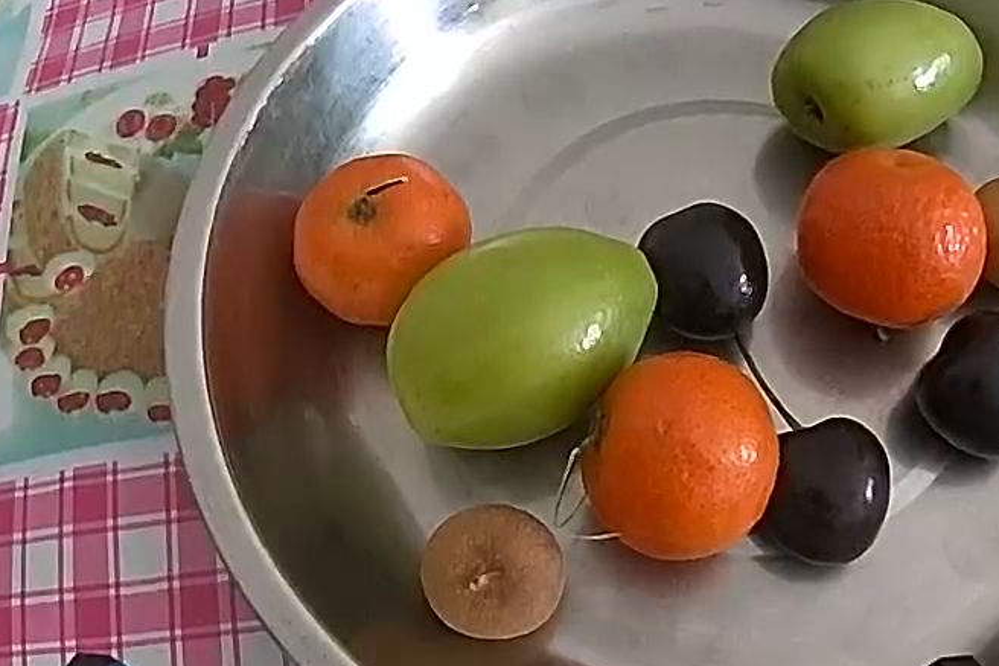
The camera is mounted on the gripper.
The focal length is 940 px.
Looking through the camera, the tangerine at <383, 217> is about 18.3cm away.
Measured from the camera, the closer of the round metal bowl at <568, 44> and the green fruit at <501, 348> is the green fruit.
From the lens, the orange at <678, 464> is about 15.5cm away.
Measured in 3D, the distance from the orange at <678, 464> to the tangerine at <383, 217> is 7.7cm.
